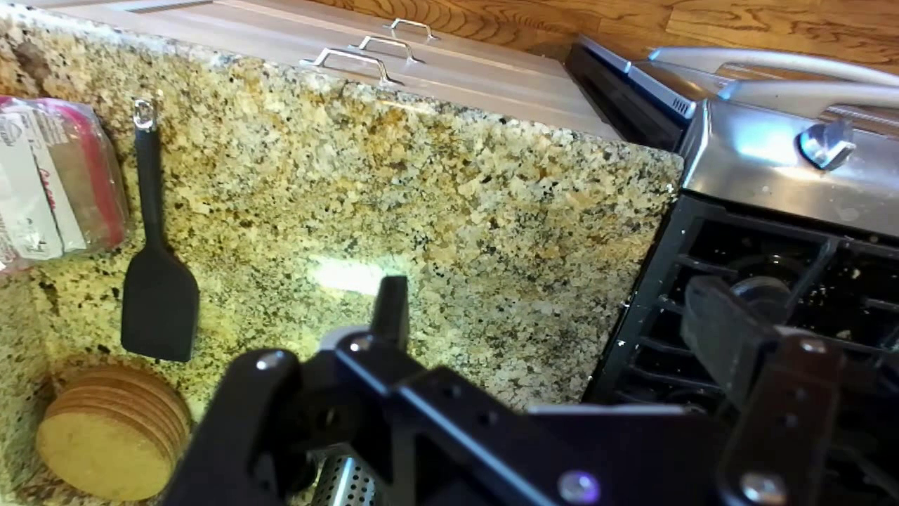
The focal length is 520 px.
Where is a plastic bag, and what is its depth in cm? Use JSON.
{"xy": [64, 208], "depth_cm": 55.0}
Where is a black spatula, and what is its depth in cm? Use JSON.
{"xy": [160, 292], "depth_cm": 65.8}
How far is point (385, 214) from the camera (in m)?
0.600
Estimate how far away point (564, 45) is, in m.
1.398
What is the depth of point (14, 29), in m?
0.527
